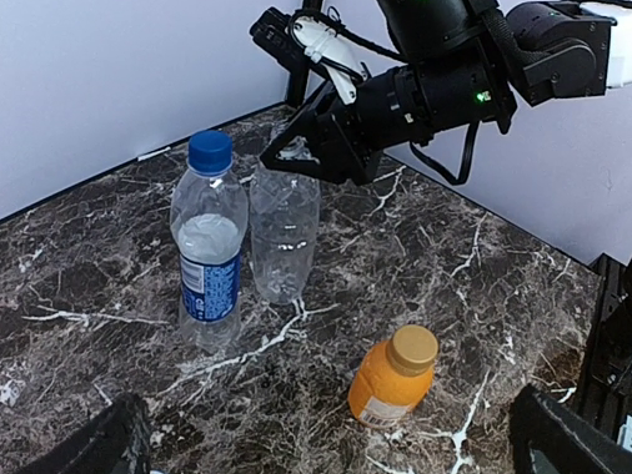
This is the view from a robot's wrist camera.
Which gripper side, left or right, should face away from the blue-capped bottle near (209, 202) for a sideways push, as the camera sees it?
Right
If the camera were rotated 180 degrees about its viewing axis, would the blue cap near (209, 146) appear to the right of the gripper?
Yes
